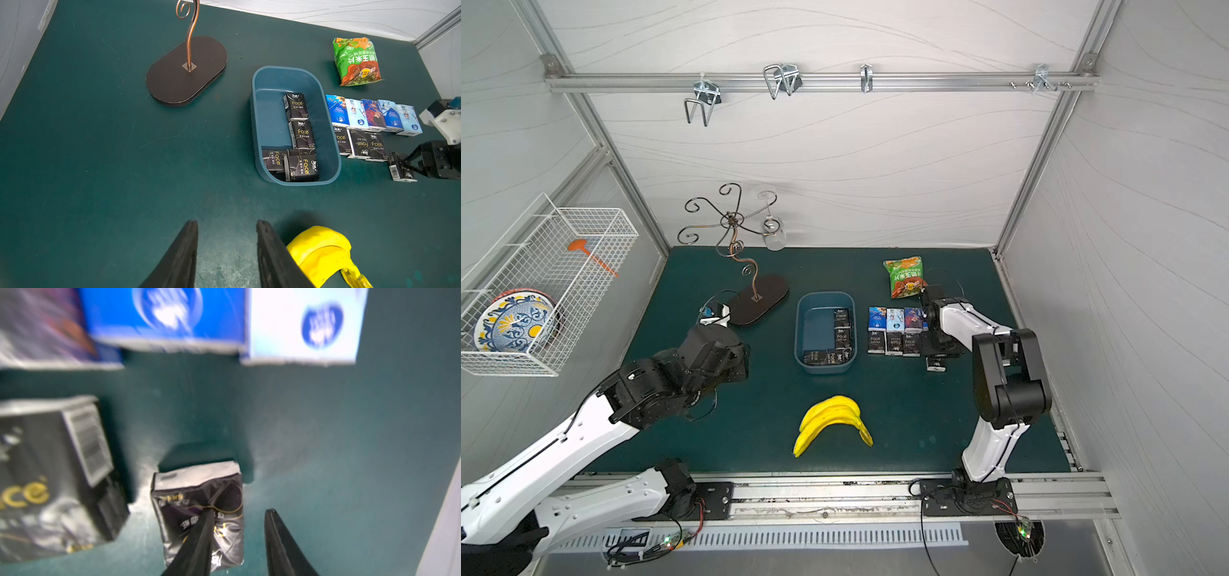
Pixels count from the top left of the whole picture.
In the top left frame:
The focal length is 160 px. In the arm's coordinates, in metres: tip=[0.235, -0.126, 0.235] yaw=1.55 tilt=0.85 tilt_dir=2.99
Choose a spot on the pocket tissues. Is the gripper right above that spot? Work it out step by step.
Pocket tissues: at (296, 107)
Going straight down, the gripper lands at: (210, 214)
Offset right in the picture ~ 0.193 m
Offset up in the picture ~ 0.217 m
Picture right, in the arm's axes = (cos(yaw), sin(yaw)) = (cos(1.55), sin(1.55)) = (0.021, 1.000)
Picture up, in the arm's axes = (-sin(yaw), cos(yaw)) = (-1.000, 0.021)
Move = offset right * picture right + offset up * picture up = 0.193 * (0.021, 1.000) + 0.217 * (-1.000, 0.021) = (-0.213, 0.198) m
New position = tip + move = (0.235, -0.126) + (-0.213, 0.198) = (0.022, 0.072) m
Length of the move = sqrt((-0.213)**2 + 0.198**2) = 0.291 m
Lined up (within 0.02 m)? 0.291 >= 0.02, so no
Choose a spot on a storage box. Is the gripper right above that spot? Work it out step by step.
Storage box: at (269, 112)
Going straight down, the gripper lands at: (210, 214)
Offset right in the picture ~ 0.133 m
Offset up in the picture ~ 0.212 m
Picture right, in the arm's axes = (cos(yaw), sin(yaw)) = (cos(1.55), sin(1.55)) = (0.021, 1.000)
Picture up, in the arm's axes = (-sin(yaw), cos(yaw)) = (-1.000, 0.021)
Move = offset right * picture right + offset up * picture up = 0.133 * (0.021, 1.000) + 0.212 * (-1.000, 0.021) = (-0.209, 0.137) m
New position = tip + move = (0.235, -0.126) + (-0.209, 0.137) = (0.026, 0.011) m
Length of the move = sqrt((-0.209)**2 + 0.137**2) = 0.250 m
Lined up (within 0.02 m)? 0.250 >= 0.02, so no
